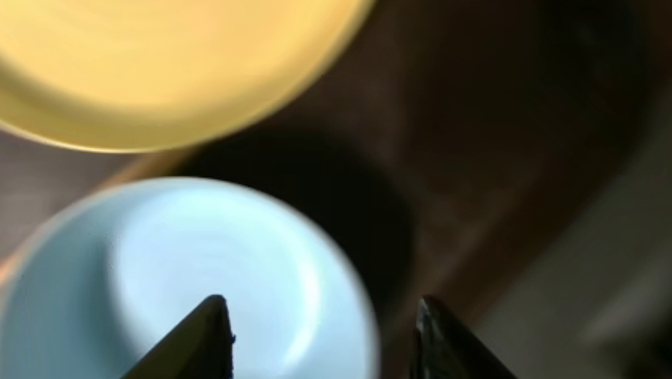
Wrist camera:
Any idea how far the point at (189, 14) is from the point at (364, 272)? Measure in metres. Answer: My estimate is 0.122 metres.
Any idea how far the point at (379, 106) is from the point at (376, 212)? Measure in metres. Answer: My estimate is 0.043 metres.
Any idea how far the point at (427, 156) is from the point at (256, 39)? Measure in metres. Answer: My estimate is 0.081 metres.
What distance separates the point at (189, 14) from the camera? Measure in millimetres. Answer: That's 180 millimetres.
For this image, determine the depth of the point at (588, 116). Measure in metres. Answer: Looks like 0.210 metres.
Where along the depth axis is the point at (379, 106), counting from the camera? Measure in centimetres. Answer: It's 19.9 centimetres away.
